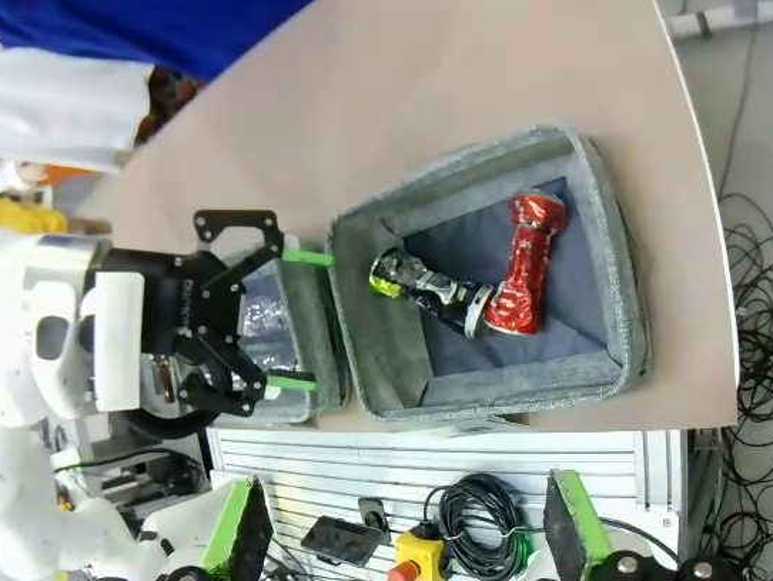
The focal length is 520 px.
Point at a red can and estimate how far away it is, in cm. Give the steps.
Location: (514, 311)
Edges: (510, 333), (542, 193)
Span in the image = sqrt((542 - 510)**2 + (333 - 193)**2) = 144 px
Physical span ~ 12.8 cm
Distance = focal length * physical span / span in the image = 520 * 12.8 / 144 = 46.2 cm
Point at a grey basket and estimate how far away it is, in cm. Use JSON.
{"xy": [415, 369], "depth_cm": 58.1}
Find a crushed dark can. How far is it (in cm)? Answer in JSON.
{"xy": [400, 276], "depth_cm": 52.6}
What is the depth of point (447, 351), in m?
0.558
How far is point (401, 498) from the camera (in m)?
0.835
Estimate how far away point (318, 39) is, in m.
0.617
